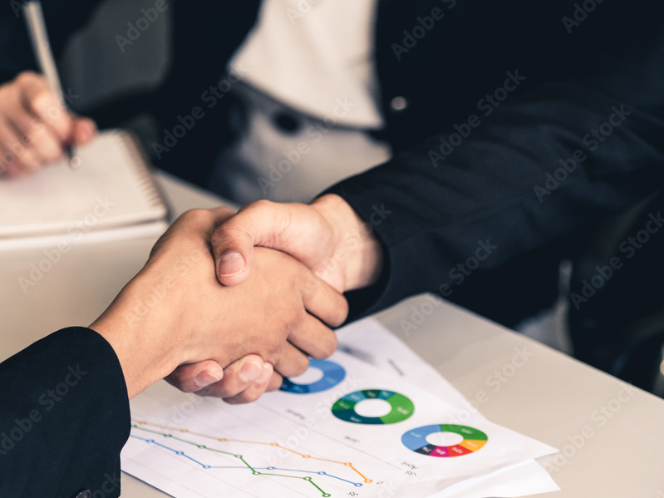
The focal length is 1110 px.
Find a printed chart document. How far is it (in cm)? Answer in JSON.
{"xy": [315, 451], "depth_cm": 66.0}
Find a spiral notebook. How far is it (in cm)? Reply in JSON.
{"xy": [63, 198], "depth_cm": 89.7}
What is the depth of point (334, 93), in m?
1.04
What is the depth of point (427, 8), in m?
0.96
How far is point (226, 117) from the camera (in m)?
1.11
